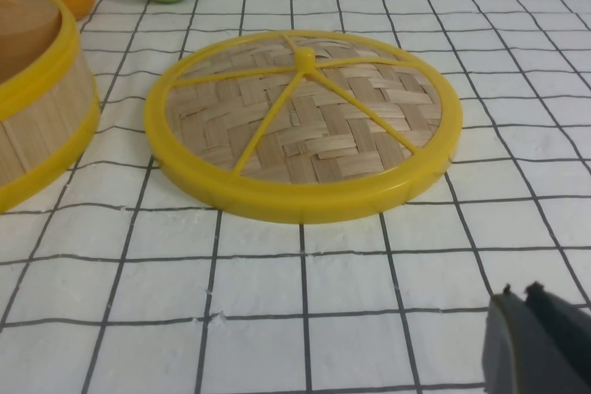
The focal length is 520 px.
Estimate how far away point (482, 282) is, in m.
0.27
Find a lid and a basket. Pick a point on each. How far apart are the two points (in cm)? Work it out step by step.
Lid: pixel (309, 124), depth ≈ 32.8 cm
Basket: pixel (17, 136), depth ≈ 29.7 cm
Difference in the image plane ≈ 16.7 cm
Depth difference = 32.8 - 29.7 = 3.1 cm
Distance = √(difference in the image plane² + depth difference²) = √(16.7² + 3.1²) = 17.0 cm
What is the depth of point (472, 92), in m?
0.42
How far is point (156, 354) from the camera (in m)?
0.24
